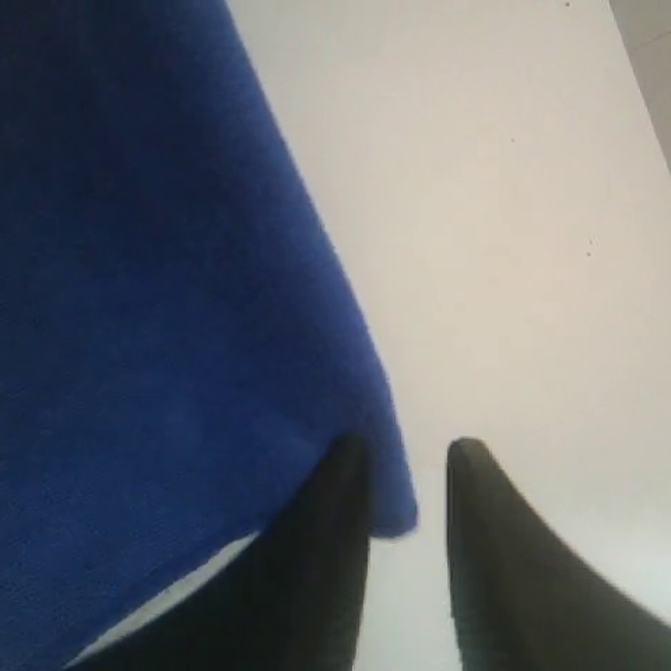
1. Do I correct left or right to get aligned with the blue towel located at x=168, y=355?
To grasp the blue towel, the jaws have to slide left.
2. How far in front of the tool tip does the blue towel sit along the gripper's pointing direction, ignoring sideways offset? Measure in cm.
In the gripper's forward direction, the gap from the tips to the blue towel measures 5.7 centimeters.
